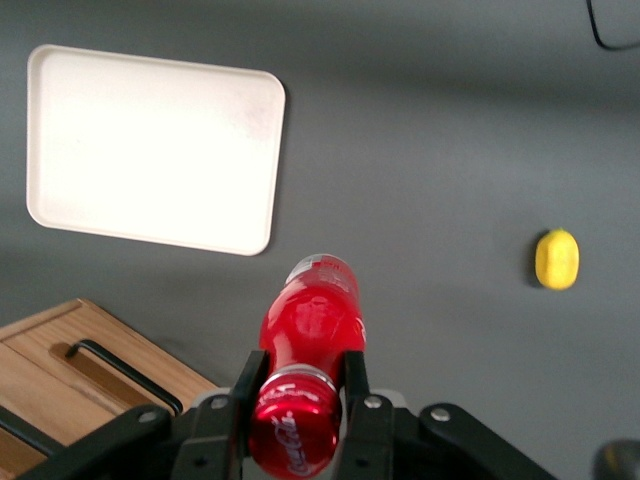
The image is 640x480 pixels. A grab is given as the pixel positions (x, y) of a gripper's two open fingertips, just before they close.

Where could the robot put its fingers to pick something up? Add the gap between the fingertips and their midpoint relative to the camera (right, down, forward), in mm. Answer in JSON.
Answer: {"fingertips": [[525, 252], [579, 273]], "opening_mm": 88, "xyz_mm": [336, 33, 565]}

